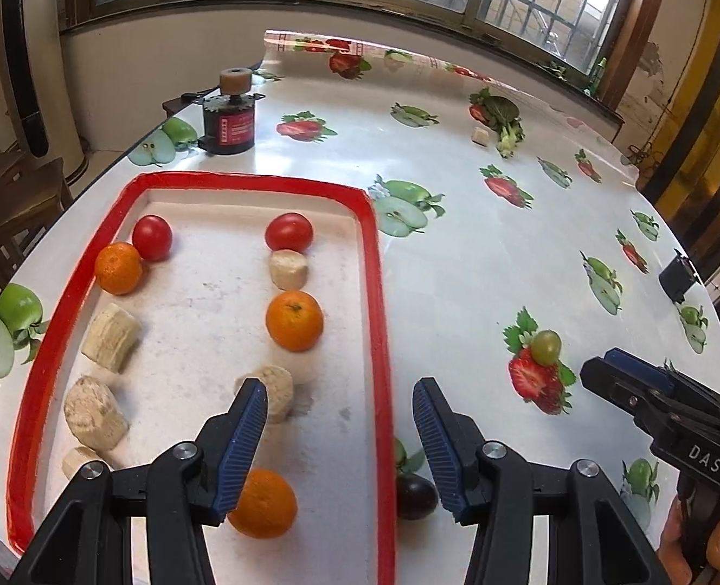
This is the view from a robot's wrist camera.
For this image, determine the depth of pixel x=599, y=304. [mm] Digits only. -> 303
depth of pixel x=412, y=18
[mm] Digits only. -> 933
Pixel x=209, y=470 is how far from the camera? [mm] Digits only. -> 67
